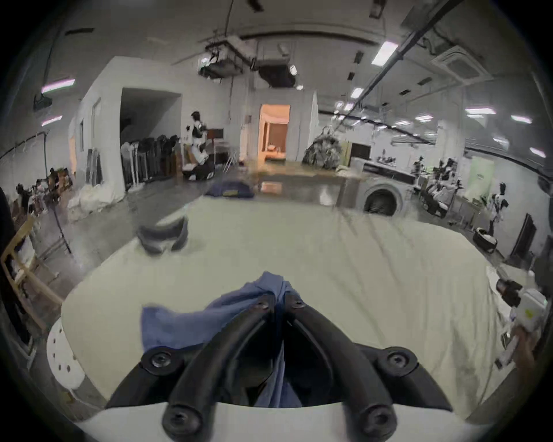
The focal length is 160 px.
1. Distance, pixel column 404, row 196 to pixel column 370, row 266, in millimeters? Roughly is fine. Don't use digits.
one thousand two hundred thirty-seven millimetres
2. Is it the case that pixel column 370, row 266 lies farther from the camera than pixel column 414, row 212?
no
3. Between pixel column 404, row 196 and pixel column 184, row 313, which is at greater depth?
pixel column 404, row 196
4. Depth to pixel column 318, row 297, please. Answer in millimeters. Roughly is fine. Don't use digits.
three hundred seventy-nine millimetres
